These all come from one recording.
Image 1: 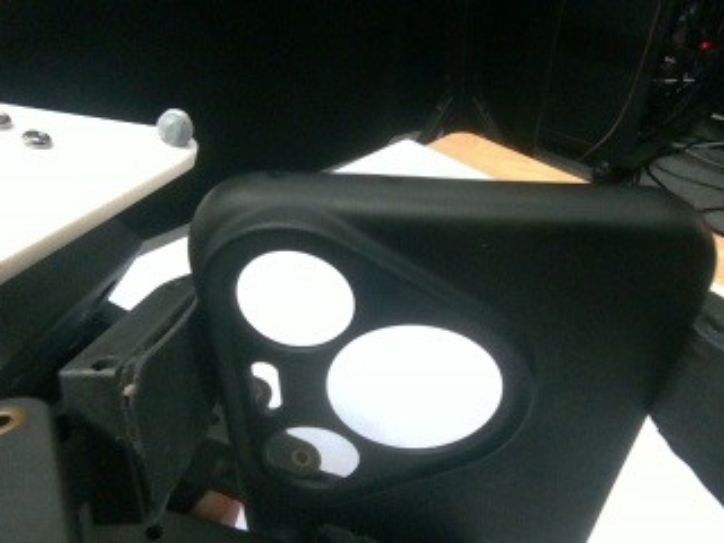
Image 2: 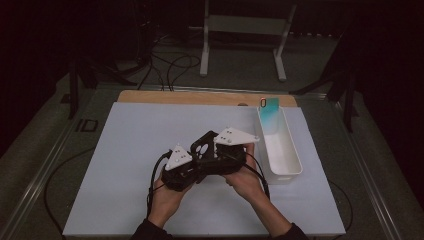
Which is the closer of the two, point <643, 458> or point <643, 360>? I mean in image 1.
point <643, 360>
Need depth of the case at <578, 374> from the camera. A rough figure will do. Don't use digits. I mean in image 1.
eight centimetres
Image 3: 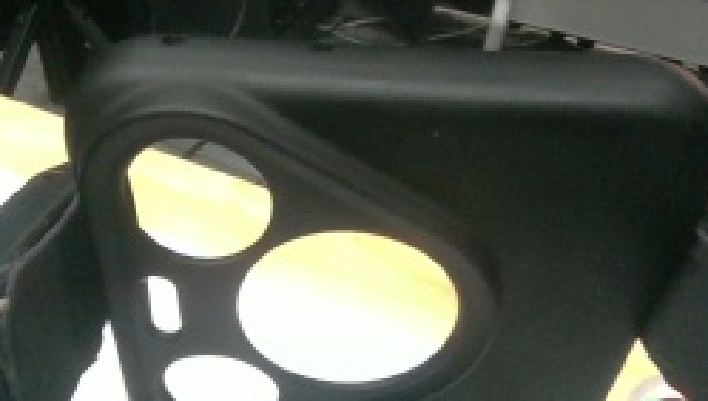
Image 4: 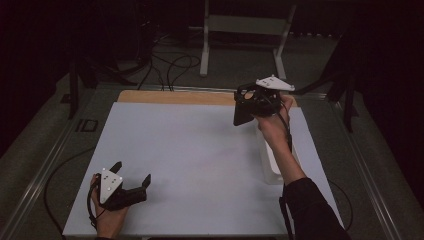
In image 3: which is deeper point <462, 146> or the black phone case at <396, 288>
the black phone case at <396, 288>
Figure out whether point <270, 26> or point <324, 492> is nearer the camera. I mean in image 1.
point <324, 492>
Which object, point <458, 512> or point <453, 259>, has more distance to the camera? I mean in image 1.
point <458, 512>
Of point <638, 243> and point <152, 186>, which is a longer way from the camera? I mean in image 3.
point <152, 186>
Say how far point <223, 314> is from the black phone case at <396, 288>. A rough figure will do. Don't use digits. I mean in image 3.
thirty-five centimetres
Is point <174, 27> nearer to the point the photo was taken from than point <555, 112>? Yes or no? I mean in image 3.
no
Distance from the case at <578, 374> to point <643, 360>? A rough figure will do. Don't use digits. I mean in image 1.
one centimetre
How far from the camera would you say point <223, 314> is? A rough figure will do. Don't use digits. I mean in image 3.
eight centimetres
